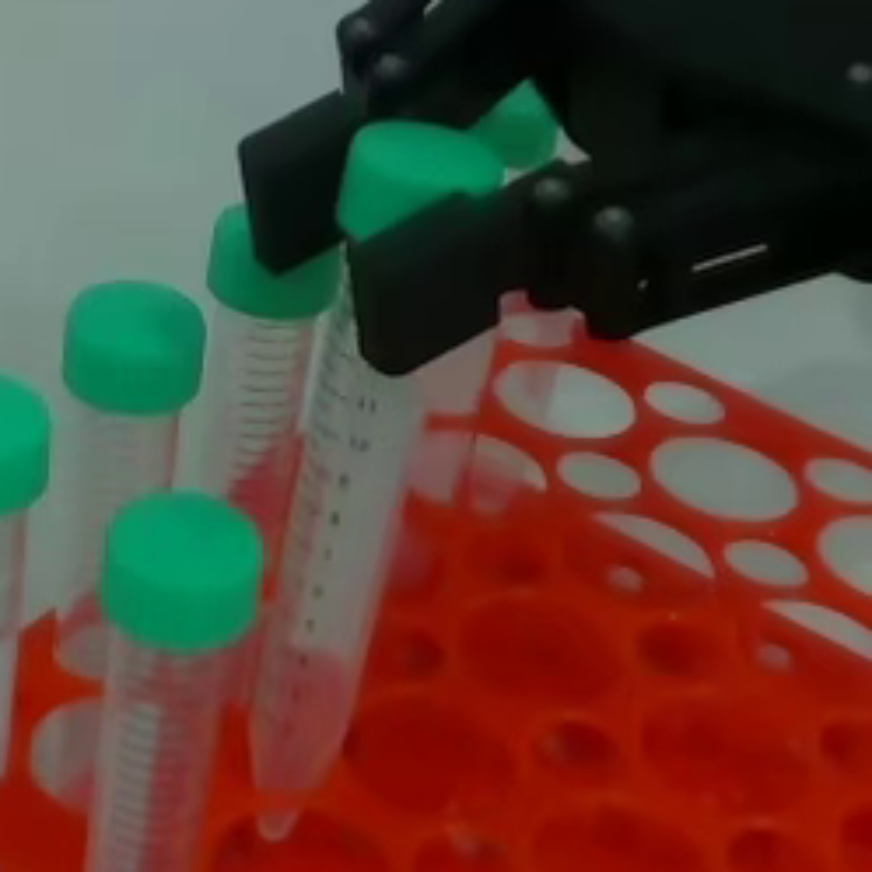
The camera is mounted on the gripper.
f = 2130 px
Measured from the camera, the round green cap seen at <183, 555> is 0.264m away.
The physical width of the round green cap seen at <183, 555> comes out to 0.020m.
